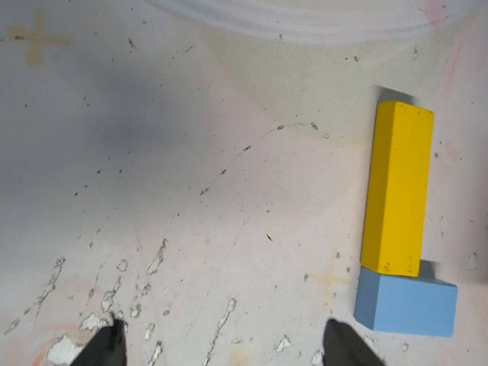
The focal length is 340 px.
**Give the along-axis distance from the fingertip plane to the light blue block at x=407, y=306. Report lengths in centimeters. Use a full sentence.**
The approach depth from the fingertips to the light blue block at x=407, y=306 is about 6.4 cm.

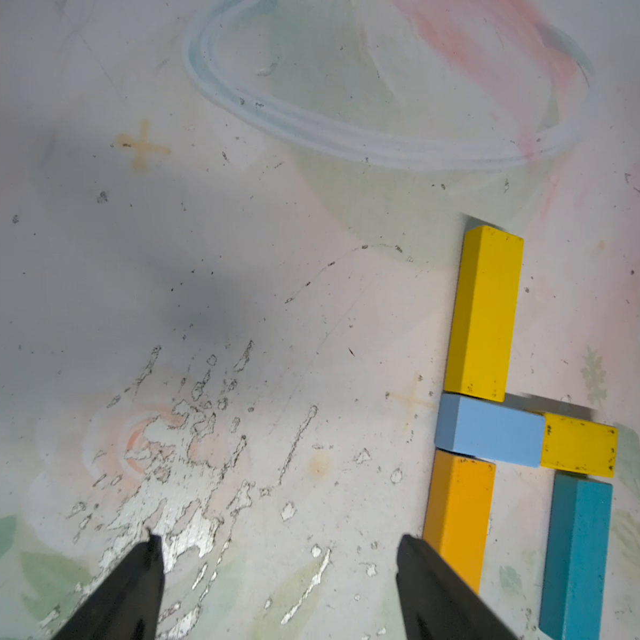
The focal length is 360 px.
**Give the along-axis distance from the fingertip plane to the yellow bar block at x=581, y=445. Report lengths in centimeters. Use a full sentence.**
The approach depth from the fingertips to the yellow bar block at x=581, y=445 is about 10.1 cm.

